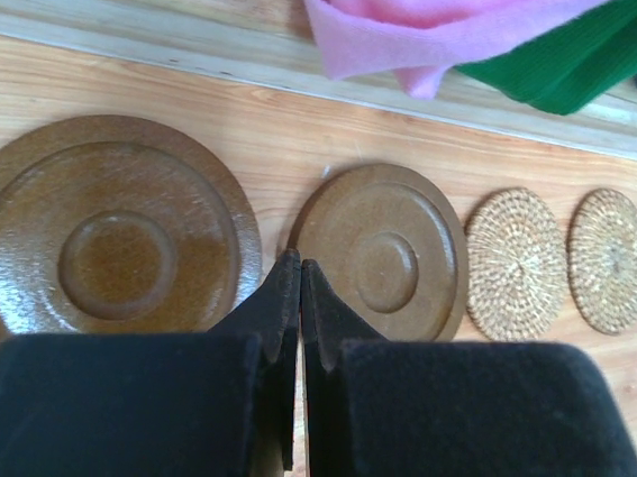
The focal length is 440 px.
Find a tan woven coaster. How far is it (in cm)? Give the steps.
Position in the image: (611, 257)
Endpoints: (608, 190), (613, 333)
Size in the image = √((613 − 608)² + (333 − 190)²) = 143 px
Physical size ≈ 10.6 cm
Distance from the camera = focal length × physical size ÷ size in the image = 440 × 10.6 ÷ 143 = 32.6 cm
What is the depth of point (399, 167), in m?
0.224
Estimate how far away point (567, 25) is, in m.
0.122
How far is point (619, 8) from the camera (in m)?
0.114
